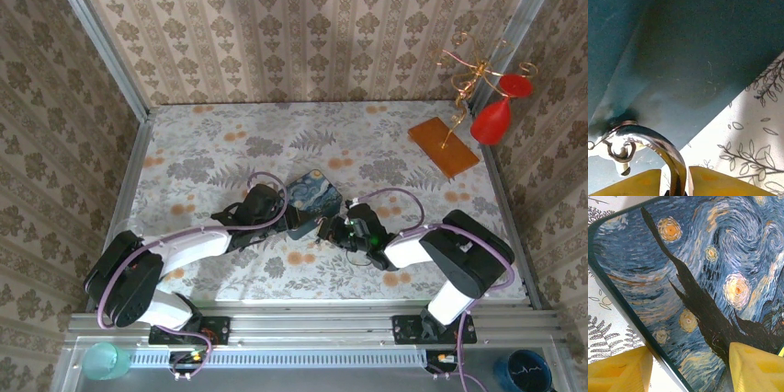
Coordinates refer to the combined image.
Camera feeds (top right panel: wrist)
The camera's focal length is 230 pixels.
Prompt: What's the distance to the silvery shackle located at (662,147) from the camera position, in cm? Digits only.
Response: 7.6

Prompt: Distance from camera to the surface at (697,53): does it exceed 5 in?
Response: No

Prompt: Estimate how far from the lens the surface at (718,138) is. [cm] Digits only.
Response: 10.5

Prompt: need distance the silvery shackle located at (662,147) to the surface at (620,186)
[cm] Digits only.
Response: 1.8

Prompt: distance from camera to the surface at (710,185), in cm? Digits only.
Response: 7.6

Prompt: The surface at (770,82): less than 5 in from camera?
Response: Yes

